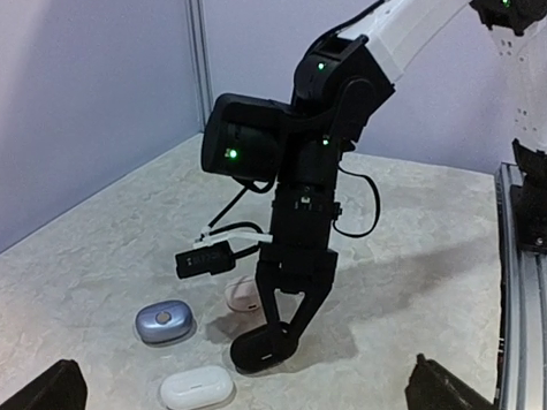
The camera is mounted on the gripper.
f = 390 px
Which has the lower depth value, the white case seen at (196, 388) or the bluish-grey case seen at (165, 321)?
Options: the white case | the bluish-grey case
the white case
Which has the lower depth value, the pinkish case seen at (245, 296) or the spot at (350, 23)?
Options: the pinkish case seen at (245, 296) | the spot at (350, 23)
the spot at (350, 23)
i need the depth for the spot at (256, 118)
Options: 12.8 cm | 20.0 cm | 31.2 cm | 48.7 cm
31.2 cm
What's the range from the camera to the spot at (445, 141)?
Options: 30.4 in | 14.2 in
30.4 in
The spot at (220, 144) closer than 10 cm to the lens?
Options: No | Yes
No
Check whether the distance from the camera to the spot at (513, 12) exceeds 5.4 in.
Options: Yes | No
Yes
